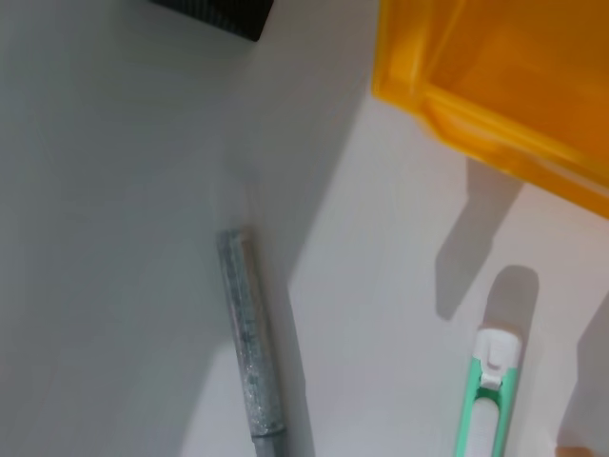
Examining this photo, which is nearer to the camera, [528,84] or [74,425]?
[528,84]

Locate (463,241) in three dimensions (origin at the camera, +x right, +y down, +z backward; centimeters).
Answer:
(5.6, 0.4, -21.2)

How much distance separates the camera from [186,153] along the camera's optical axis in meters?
0.245

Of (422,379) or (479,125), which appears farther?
(422,379)

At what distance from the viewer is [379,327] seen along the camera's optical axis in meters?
0.220

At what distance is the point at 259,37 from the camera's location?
0.776 ft

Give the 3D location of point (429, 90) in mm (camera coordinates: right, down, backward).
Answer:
(32, -38, -156)

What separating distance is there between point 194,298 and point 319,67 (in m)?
0.108

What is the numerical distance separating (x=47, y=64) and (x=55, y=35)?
0.044 ft

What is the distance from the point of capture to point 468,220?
0.212 m

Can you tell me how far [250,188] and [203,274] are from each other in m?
0.042

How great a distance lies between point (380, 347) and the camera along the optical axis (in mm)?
219

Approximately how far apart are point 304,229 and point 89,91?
118mm

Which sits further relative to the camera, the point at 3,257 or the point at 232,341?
the point at 3,257

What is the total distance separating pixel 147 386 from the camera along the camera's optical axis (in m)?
0.247

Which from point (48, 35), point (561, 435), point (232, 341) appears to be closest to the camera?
point (561, 435)

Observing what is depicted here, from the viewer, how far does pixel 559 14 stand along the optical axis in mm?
201

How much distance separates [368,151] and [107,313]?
13.3cm

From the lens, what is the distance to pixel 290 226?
0.231m

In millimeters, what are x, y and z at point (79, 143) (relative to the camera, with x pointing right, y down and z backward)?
(-103, -39, -260)

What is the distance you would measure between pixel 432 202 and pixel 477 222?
0.058ft

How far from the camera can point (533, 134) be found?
0.495 feet

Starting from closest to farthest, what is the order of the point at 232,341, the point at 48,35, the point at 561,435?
the point at 561,435, the point at 232,341, the point at 48,35
